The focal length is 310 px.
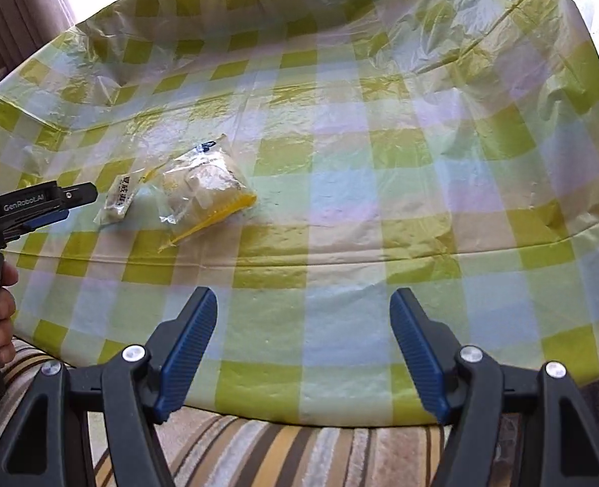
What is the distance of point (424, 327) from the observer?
9.3 centimetres

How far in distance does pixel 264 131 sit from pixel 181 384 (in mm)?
292

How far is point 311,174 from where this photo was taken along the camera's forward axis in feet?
0.912

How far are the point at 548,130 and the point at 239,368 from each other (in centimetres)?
32.6

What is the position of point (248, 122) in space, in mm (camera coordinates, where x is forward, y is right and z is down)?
(338, -59, -139)

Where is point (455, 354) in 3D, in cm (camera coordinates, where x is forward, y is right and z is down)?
(7.9, 4.5, 3.3)

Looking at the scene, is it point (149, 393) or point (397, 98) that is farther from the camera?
point (397, 98)

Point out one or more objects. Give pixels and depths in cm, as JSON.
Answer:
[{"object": "white packet", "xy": [120, 201], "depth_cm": 27.1}, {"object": "table", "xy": [375, 150], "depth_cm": 28.2}, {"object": "striped fabric seat", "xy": [300, 464], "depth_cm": 13.4}, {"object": "yellow packet", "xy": [203, 191], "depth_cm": 23.6}]

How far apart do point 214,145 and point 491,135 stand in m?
0.274

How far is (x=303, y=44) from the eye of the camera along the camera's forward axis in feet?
1.437

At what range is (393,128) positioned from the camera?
294 millimetres

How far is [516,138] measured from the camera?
23.7cm

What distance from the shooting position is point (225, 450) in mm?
140

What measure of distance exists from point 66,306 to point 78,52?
55.3cm

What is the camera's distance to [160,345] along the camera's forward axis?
0.278 ft

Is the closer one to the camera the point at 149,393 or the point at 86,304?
the point at 149,393

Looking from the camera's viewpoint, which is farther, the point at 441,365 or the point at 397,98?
the point at 397,98

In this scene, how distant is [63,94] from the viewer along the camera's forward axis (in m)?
0.423
